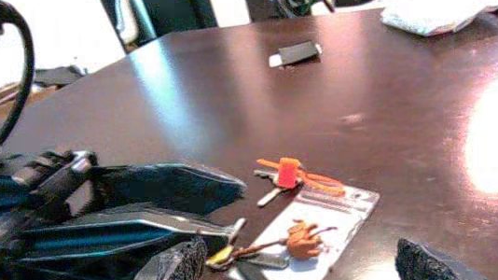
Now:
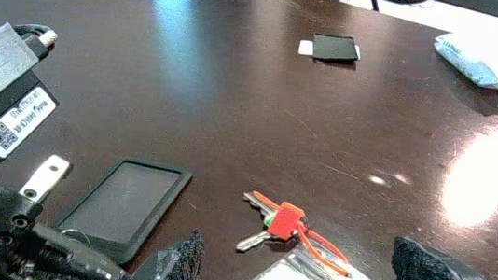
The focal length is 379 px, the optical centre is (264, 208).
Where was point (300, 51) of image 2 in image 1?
[271, 64]
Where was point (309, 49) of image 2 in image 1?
[277, 60]
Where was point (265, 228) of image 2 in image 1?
[275, 186]
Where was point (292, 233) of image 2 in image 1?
[296, 182]
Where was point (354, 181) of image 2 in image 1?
[338, 136]
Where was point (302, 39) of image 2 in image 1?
[270, 55]
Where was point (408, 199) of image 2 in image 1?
[384, 133]
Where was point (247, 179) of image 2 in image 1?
[254, 162]
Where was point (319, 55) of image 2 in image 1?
[287, 62]
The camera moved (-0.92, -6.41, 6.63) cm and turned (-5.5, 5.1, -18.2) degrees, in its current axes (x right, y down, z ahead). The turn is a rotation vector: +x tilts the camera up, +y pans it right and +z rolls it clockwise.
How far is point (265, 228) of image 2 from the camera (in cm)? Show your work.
Same point in image 1: (275, 186)
Lens distortion: small
Corrected for the turn = (275, 186) rotated by (5.5, -5.1, 18.2) degrees = (254, 149)
Shift in y = 149 - 228 = -79 px
Pixels from centre = 149 - 208 = -59 px
Depth = (focal length * move down - pixels from centre * move ahead) / shift = (379 * (-6.41) - (-59) * 6.63) / (-79) = (-2429.39 - (-391.17)) / (-79) = -2038.22 / (-79) = 25.8 cm
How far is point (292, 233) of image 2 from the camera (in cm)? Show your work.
Same point in image 1: (296, 182)
Lens distortion: small
Corrected for the turn = (296, 182) rotated by (5.5, -5.1, 18.2) degrees = (275, 152)
Shift in y = 152 - 233 = -81 px
Pixels from centre = 152 - 208 = -56 px
Depth = (focal length * move down - pixels from centre * move ahead) / shift = (379 * (-6.41) - (-56) * 6.63) / (-81) = (-2429.39 - (-371.28)) / (-81) = -2058.11 / (-81) = 25.4 cm
